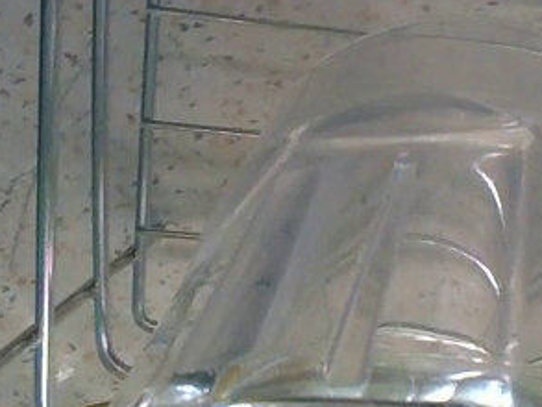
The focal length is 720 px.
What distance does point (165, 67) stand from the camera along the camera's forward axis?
0.724 ft

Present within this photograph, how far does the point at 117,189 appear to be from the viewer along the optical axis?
0.753ft

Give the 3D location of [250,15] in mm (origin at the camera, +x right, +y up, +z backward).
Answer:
(-6, 56, -217)

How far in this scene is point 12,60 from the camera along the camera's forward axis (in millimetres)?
220

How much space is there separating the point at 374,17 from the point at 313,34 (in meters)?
0.019

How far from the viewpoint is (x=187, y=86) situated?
0.729ft

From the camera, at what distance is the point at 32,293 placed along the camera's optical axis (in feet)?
0.781

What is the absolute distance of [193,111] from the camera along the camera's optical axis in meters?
0.224

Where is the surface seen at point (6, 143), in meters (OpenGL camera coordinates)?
(-0.076, 0.018, -0.226)

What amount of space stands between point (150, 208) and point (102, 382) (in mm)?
60

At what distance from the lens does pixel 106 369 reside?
244 mm

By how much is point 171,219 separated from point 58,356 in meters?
0.058

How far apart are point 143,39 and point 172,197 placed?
4.8cm

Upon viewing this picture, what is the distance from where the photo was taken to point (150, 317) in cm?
24.0

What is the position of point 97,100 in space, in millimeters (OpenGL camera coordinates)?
(-50, 30, -220)

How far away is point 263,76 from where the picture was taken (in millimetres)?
221

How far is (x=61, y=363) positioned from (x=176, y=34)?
0.363 ft
